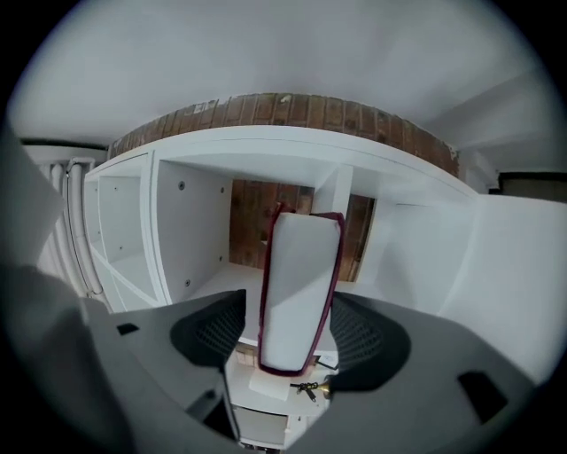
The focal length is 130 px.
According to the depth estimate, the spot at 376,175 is 0.12 metres from the camera.
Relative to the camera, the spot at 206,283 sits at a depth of 0.28 metres.
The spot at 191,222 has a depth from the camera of 0.22 metres.
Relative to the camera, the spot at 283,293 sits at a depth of 0.08 metres.
